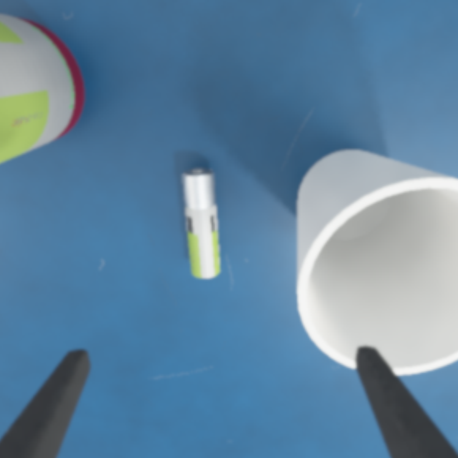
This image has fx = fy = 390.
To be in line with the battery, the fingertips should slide 0.5 inches left.
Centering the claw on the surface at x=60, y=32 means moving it 3.2 inches left and 3.4 inches up.
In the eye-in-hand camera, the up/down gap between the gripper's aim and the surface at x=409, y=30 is 3.4 inches up.
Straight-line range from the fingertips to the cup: 5.4 inches.
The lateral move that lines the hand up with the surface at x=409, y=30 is 3.8 inches right.
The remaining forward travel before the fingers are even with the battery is 5.0 inches.
